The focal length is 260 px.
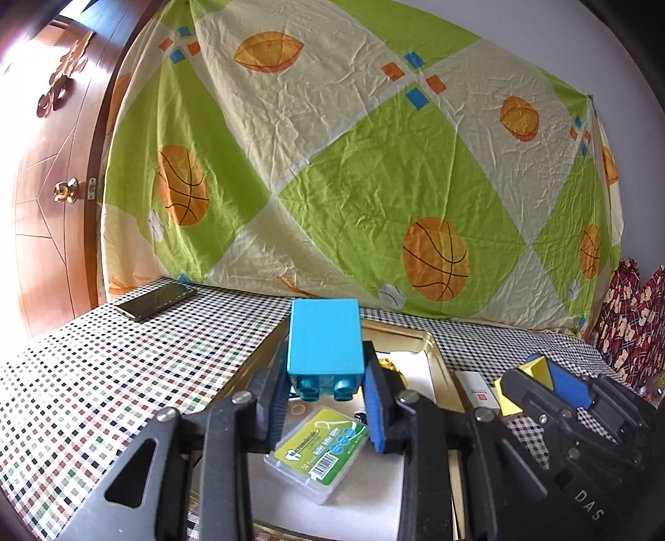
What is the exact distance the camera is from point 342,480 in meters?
0.147

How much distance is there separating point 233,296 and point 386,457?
1.315 feet

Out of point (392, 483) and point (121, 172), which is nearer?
point (392, 483)

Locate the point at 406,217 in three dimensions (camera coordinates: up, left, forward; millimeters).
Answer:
(121, -146, 428)

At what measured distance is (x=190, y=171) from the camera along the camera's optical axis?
1.341 feet

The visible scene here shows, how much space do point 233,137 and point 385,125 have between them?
0.923 ft

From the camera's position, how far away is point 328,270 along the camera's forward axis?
0.486 metres

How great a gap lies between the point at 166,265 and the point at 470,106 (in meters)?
0.720

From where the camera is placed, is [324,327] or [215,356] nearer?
[324,327]

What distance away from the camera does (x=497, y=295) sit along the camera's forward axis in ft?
1.533

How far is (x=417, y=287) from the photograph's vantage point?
0.467 m

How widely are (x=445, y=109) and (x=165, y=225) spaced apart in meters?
0.605

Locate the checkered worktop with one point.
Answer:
(104, 395)

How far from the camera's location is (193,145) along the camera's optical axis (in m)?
0.390

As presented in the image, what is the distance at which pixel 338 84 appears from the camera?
35.7 cm

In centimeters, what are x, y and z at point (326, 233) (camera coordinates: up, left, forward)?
(9.1, -0.2, 45.2)

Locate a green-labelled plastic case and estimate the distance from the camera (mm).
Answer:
[320, 454], 146 mm

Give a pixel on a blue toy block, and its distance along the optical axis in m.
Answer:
(325,348), 0.103 m

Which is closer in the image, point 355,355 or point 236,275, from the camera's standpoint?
point 355,355

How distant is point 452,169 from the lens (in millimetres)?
398
